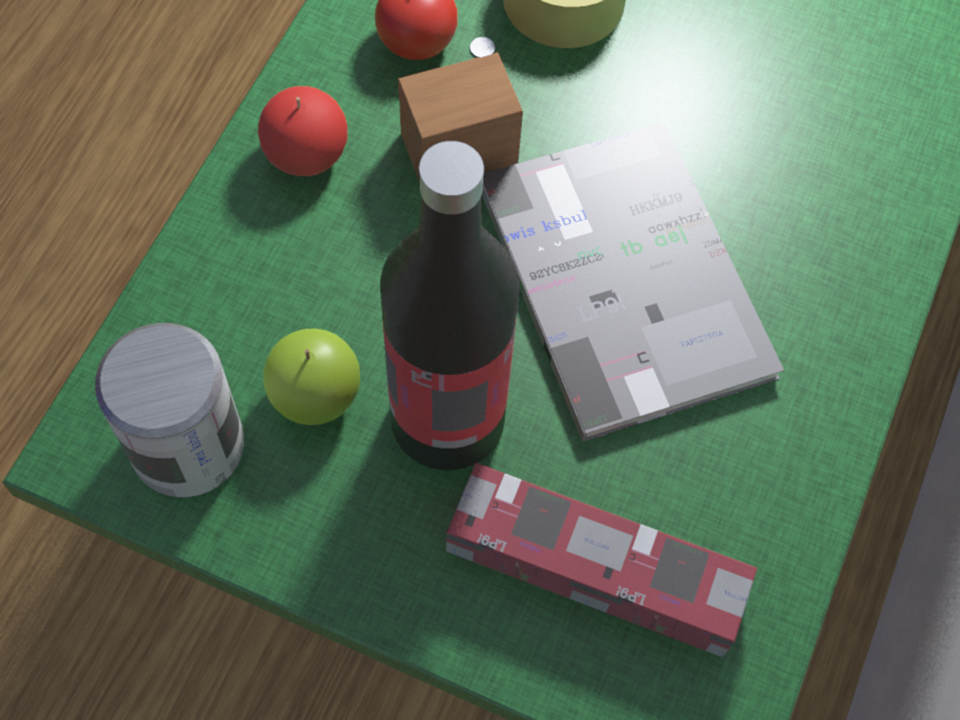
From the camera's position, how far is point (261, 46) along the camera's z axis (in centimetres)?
179.9

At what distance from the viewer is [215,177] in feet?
3.283

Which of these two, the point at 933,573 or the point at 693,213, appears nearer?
the point at 693,213

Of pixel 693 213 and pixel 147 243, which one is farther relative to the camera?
pixel 147 243

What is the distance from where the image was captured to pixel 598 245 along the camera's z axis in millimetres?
968

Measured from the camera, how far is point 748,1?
42.58 inches

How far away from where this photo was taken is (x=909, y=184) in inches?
39.91

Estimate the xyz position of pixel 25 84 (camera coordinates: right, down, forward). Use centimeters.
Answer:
(-57.5, -34.9, 176.4)

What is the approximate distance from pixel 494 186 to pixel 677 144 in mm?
144

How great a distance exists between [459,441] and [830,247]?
1.042ft

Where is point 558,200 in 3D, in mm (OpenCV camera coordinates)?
(55, -113, 983)

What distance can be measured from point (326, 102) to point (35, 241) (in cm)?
82.1

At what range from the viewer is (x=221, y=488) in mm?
901

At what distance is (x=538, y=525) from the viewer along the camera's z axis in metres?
0.855

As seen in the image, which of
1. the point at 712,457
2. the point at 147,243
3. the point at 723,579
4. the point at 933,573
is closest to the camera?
the point at 723,579

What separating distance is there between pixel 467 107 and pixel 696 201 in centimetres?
17.6

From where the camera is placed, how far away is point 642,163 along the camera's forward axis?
0.998m
